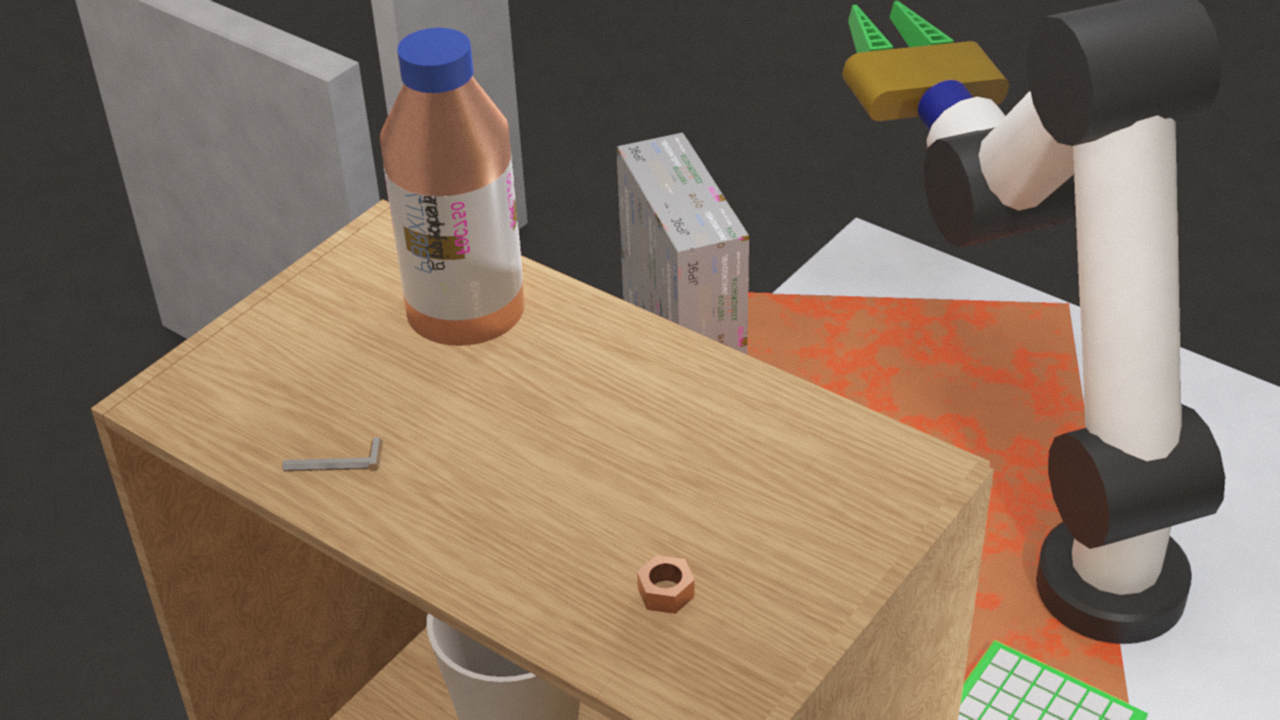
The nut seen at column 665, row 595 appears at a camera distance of sixty-six centimetres.
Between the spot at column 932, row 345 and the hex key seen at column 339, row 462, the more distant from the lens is the spot at column 932, row 345.
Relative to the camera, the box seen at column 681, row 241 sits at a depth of one hundred forty-nine centimetres.
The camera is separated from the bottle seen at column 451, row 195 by seventy-four centimetres.
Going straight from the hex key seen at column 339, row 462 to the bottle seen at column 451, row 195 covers twelve centimetres.
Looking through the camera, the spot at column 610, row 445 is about seventy-four centimetres away.
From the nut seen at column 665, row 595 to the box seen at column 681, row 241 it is eighty-five centimetres.
